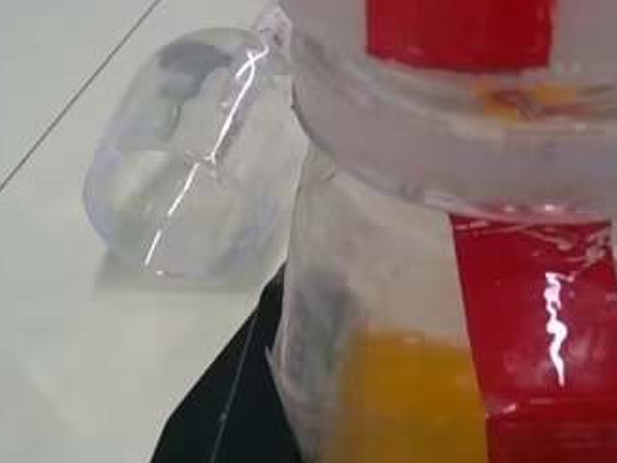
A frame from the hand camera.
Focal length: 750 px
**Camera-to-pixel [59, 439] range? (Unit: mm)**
235 mm

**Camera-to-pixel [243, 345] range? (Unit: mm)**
73 mm

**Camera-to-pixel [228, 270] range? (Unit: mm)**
275 mm

